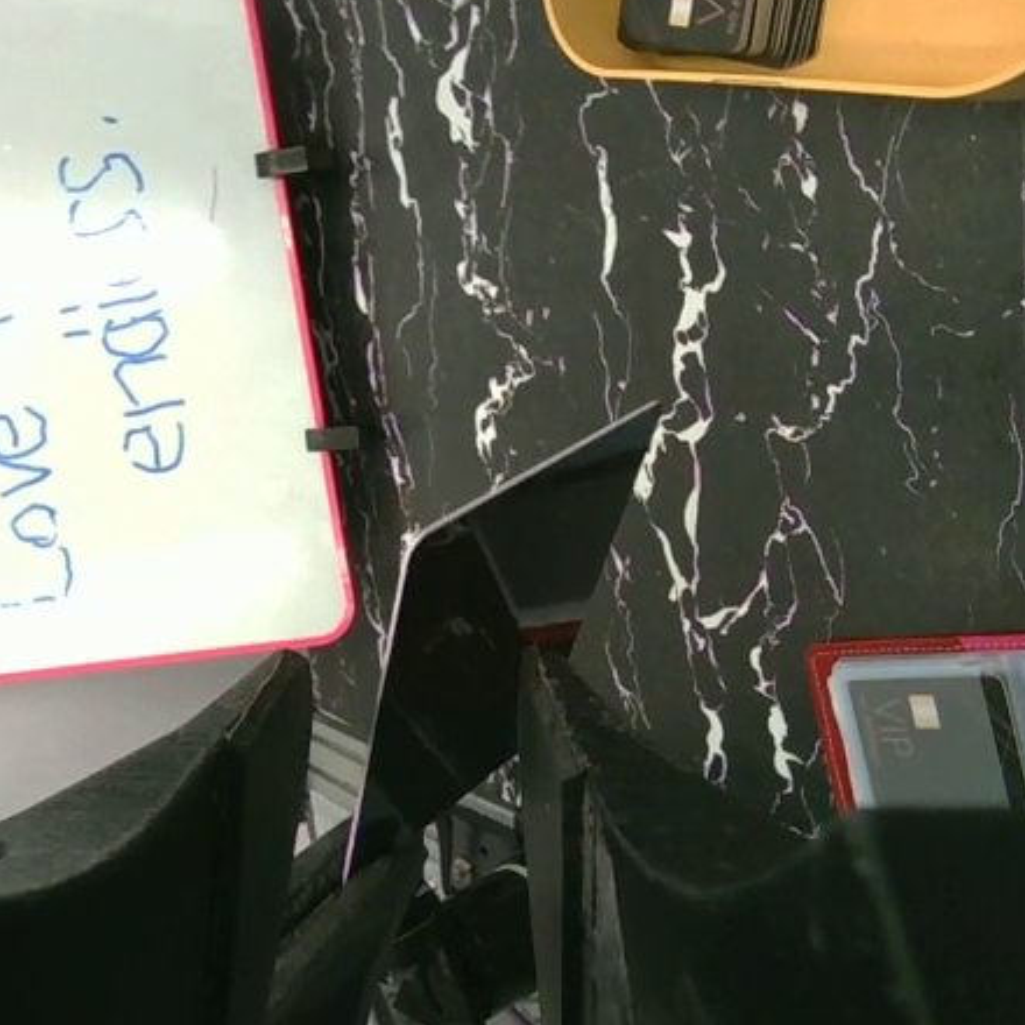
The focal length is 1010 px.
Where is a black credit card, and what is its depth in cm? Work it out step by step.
Pixel: (935, 723)
Edges: (864, 748), (1017, 740)
Size in the image = √((1017 − 864)² + (748 − 740)²) = 153 px
Physical size ≈ 5.0 cm
Depth = focal length × physical size / size in the image = 1010 × 5.0 / 153 = 33.0 cm
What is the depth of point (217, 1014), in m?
0.09
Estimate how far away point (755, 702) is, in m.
0.39
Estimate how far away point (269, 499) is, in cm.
59.4
